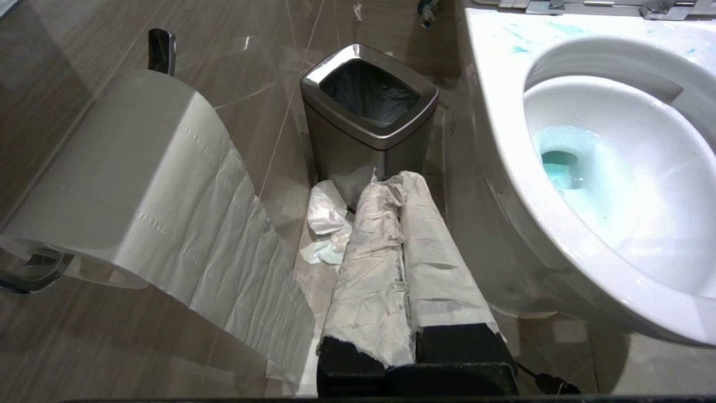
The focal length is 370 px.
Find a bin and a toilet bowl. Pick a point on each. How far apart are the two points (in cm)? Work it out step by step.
Bin: pixel (369, 98), depth ≈ 76.8 cm
Toilet bowl: pixel (580, 143), depth ≈ 64.0 cm
Difference across the image ≈ 38.6 cm
Depth difference = 76.8 − 64.0 = 12.8 cm
Total distance = √(difference across the image² + depth difference²) = √(38.6² + 12.8²) = 40.7 cm
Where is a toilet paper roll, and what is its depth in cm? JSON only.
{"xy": [142, 203], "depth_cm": 16.5}
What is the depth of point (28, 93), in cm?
19.3
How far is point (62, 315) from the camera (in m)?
0.23
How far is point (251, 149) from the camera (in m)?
0.51
